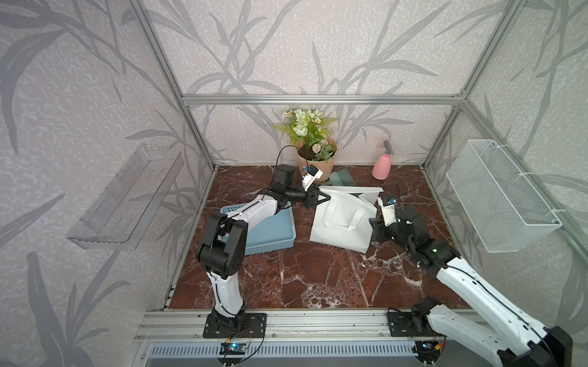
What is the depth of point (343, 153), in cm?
122.9
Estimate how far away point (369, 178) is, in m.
1.18
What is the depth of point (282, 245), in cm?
89.6
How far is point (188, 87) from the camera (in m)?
0.94
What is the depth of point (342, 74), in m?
0.91
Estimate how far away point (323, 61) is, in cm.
86.8
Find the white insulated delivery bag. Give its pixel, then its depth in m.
(342, 220), 0.867 m
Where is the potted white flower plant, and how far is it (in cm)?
(310, 130), 94.3 cm
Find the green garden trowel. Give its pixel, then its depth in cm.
(343, 177), 116.0 cm
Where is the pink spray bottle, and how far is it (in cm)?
(381, 170), 114.6 cm
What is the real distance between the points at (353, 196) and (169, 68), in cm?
84.6
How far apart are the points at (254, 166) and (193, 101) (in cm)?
42.8
